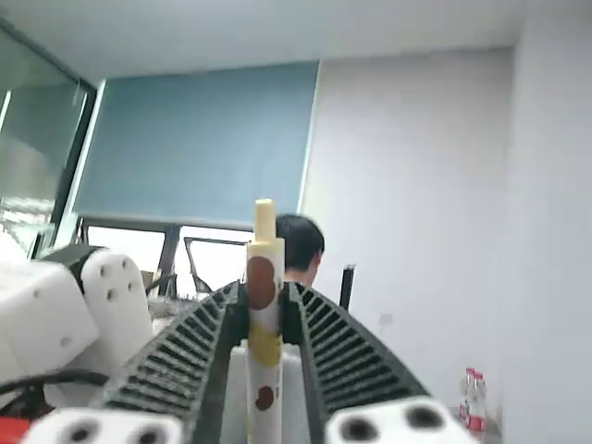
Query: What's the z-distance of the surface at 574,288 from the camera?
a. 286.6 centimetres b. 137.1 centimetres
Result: b.
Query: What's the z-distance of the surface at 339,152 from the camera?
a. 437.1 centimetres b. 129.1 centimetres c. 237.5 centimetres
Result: c.
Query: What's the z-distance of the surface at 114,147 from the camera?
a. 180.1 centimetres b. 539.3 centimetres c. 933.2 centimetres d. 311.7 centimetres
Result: d.
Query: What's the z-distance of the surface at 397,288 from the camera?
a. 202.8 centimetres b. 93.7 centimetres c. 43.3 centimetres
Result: a.
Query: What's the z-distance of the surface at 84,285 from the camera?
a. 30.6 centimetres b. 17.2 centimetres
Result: b.
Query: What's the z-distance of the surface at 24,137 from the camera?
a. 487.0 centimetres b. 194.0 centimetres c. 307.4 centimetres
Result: c.
